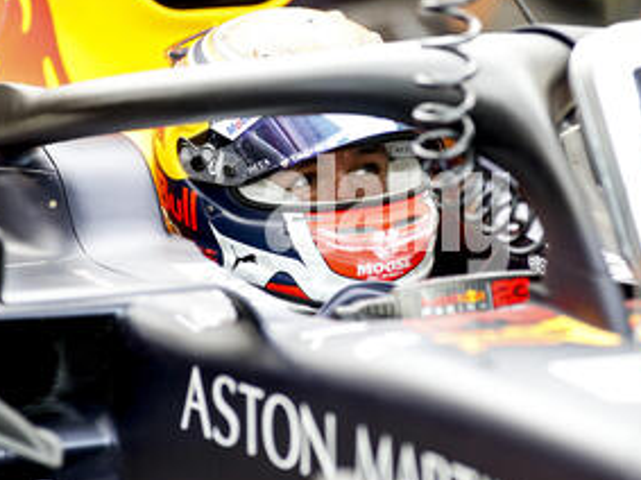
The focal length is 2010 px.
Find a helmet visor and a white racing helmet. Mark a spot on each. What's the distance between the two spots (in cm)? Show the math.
Helmet visor: at (277, 143), depth ≈ 192.9 cm
White racing helmet: at (297, 177), depth ≈ 199.3 cm
Difference in the image plane ≈ 3.5 cm
Depth difference = 199.3 − 192.9 = 6.4 cm
Straight-line distance = √(difference in the image plane² + depth difference²) = √(3.5² + 6.4²) = 7.3 cm
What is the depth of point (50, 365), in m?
1.60
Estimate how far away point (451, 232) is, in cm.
197.0
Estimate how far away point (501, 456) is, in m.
1.33
